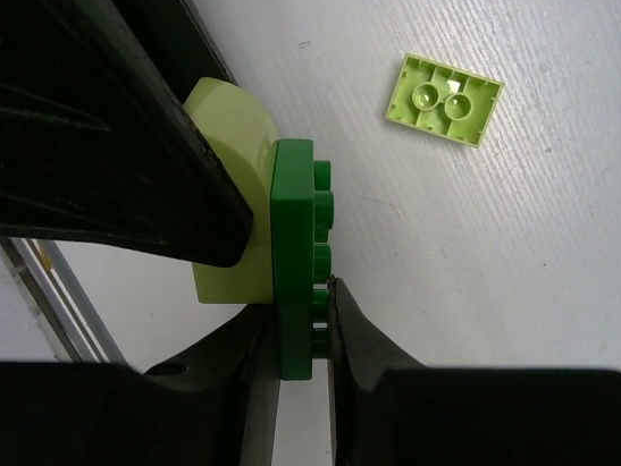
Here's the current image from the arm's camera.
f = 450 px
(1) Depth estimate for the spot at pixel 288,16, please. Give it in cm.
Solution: Roughly 23.4 centimetres.
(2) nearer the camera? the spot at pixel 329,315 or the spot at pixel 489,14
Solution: The spot at pixel 329,315.
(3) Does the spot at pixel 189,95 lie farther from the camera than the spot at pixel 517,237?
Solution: No.
